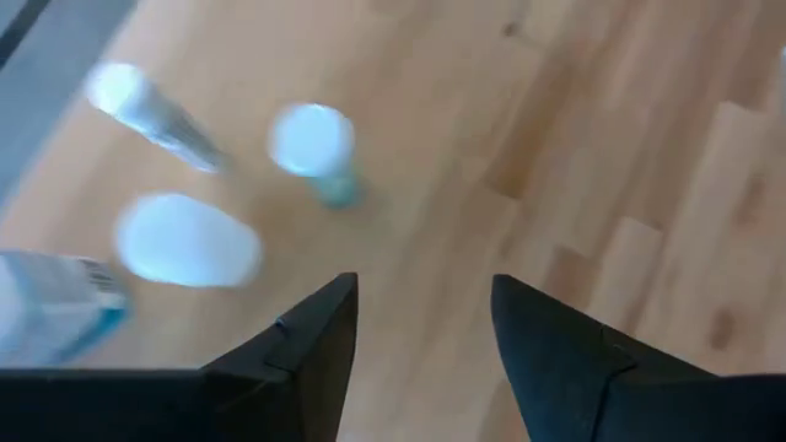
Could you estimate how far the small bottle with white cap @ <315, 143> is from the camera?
14.4 centimetres.
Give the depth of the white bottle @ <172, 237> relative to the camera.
13.6 centimetres.
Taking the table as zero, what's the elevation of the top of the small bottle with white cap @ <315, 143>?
21.0 centimetres.
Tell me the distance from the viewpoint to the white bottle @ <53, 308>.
14.9 centimetres.
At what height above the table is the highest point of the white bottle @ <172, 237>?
21.3 centimetres.
